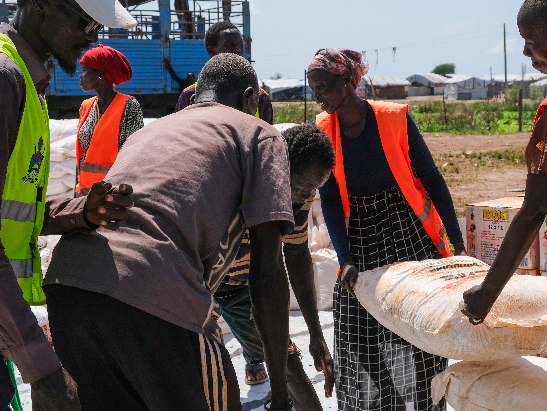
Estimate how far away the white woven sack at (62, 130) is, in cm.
565.6
